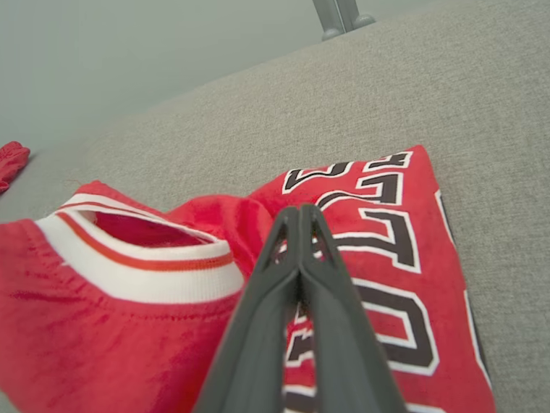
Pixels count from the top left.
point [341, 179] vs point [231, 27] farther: point [231, 27]
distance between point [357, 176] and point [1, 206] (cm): 45
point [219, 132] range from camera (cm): 31
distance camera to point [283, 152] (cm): 25
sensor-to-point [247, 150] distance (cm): 27
